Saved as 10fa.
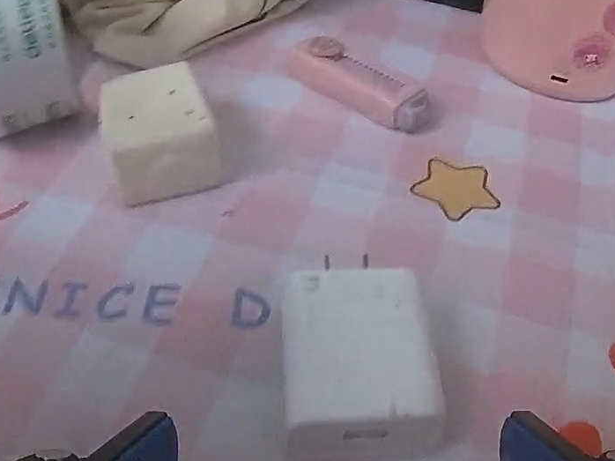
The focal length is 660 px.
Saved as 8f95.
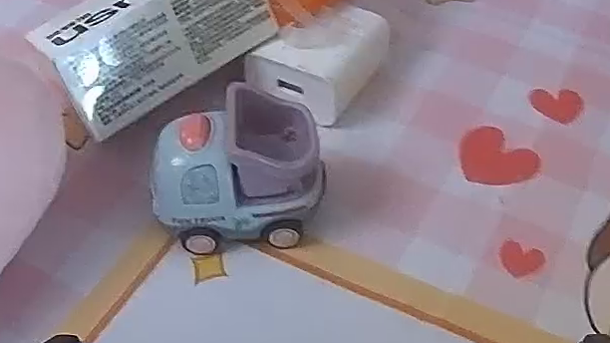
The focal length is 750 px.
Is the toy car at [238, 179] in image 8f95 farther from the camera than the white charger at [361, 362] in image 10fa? yes
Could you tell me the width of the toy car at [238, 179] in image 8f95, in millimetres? 59 mm
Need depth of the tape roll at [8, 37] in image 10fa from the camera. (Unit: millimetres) 221 mm
